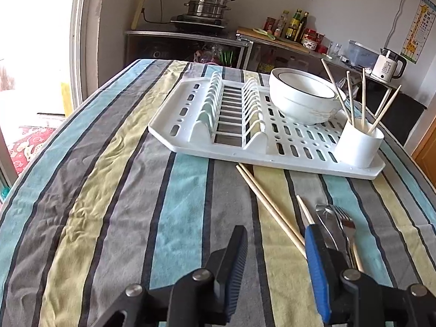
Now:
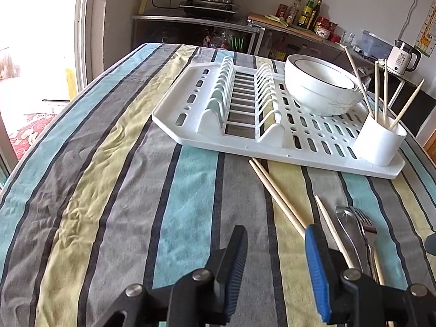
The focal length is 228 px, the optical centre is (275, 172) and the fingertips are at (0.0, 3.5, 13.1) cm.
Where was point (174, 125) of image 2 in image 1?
[169, 135]
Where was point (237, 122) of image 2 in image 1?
[226, 132]
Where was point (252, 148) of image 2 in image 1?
[238, 154]
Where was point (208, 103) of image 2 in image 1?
[199, 115]
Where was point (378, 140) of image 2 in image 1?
[356, 144]
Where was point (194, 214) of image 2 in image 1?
[187, 212]
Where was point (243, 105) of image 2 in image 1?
[231, 116]
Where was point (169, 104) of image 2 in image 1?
[163, 116]
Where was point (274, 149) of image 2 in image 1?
[259, 155]
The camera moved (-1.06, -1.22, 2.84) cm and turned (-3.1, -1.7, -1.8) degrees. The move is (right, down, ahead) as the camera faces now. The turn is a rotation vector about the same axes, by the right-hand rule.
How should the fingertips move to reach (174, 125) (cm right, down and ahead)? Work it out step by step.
In image 1: (169, 135)
Lens distortion: too large to triangulate
Depth by eye: about 25.6 cm
Right of the camera: about -12.3 cm
Down from the camera: about -5.8 cm
Offset = (right, down, depth) - fingertips = (-12.3, -5.8, 25.6) - (0.0, 3.5, 13.1) = (-12.3, -9.3, 12.5) cm
Between the fingers? no
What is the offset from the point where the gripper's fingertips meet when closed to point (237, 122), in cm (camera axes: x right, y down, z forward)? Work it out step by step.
In image 1: (226, 132)
Lens distortion: small
Corrected for the turn = (226, 132) rotated by (3.1, 1.7, 1.8) degrees = (234, 118)
Disparity in y = 118 - 122 = -4 px, too small to triangulate
Depth by eye: about 30.3 cm
Right of the camera: about -5.1 cm
Down from the camera: about -6.8 cm
Offset = (right, down, depth) - fingertips = (-5.1, -6.8, 30.3) - (0.0, 3.5, 13.1) = (-5.1, -10.3, 17.2) cm
Between the fingers? no
